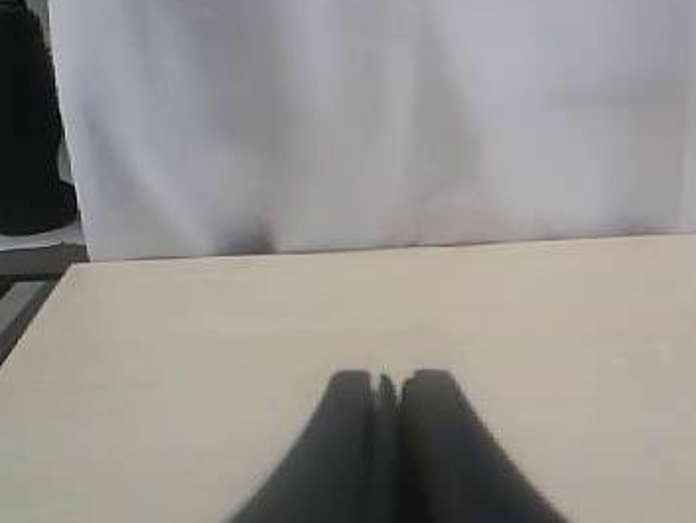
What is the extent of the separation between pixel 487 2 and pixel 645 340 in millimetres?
229

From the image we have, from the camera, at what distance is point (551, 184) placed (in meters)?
0.663

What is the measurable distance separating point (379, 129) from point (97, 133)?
187mm

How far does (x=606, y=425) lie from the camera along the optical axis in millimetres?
484

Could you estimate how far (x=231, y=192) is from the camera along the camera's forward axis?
673mm

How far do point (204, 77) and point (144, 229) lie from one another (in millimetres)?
122

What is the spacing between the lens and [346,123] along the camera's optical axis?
2.112ft

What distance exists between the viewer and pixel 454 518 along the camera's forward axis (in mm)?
82

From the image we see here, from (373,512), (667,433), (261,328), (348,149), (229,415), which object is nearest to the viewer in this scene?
(373,512)

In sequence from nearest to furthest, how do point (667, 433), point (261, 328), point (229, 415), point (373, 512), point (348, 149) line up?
point (373, 512) < point (667, 433) < point (229, 415) < point (261, 328) < point (348, 149)

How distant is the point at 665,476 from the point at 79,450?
288 mm

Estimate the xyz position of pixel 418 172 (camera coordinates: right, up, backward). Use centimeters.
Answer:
(4.9, 6.1, -66.1)

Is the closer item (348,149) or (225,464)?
(225,464)

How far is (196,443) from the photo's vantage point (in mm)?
502

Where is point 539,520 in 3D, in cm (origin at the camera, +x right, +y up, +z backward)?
(1.6, -2.2, -8.3)

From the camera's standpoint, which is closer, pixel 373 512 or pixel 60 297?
pixel 373 512

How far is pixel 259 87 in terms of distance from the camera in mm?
634

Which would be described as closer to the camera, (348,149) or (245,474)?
(245,474)

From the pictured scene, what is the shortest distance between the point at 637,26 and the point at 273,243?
0.944ft

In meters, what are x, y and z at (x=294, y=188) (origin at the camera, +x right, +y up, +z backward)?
(-0.037, 0.050, -0.670)

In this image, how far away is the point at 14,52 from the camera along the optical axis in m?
0.735

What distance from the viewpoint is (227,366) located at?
1.860 ft

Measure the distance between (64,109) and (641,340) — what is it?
39.4 centimetres
